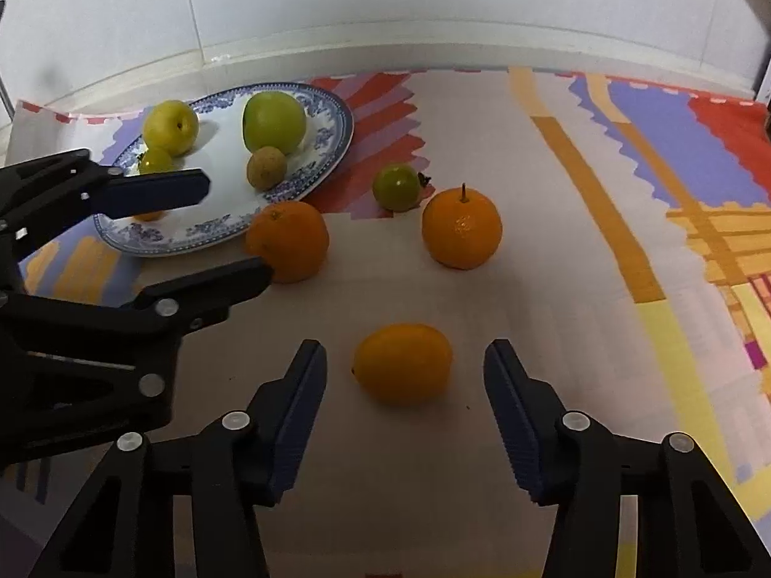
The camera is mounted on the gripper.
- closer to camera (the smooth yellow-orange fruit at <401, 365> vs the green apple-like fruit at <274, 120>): the smooth yellow-orange fruit
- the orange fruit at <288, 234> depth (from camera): 16.6 cm
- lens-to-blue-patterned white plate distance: 20.8 cm
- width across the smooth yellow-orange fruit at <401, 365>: 3.5 cm
